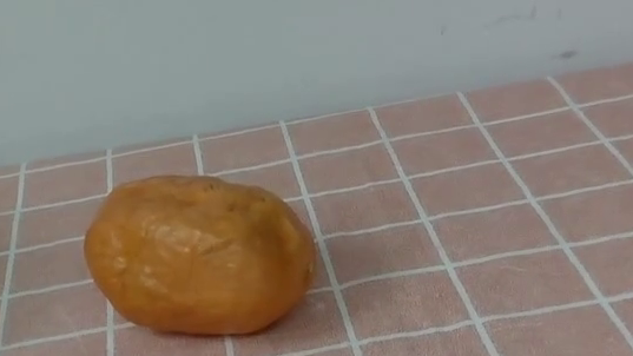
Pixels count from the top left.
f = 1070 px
**Of the spot at pixel (281, 41) and the spot at pixel (322, 249), which lies nearer to the camera?**
spot at pixel (322, 249)

**depth from camera for the spot at pixel (490, 285)
Measure in inches. Leave out the unit.**
17.0

**What's farther from the viewpoint: the spot at pixel (474, 66) or the spot at pixel (324, 211)?**
spot at pixel (474, 66)

**Need depth of the spot at pixel (605, 300) from the camera. Measure in inches. Leave out the unit.**
16.4

**the depth at the spot at pixel (86, 307)? Measure in inches. Leave out the unit.**
17.7

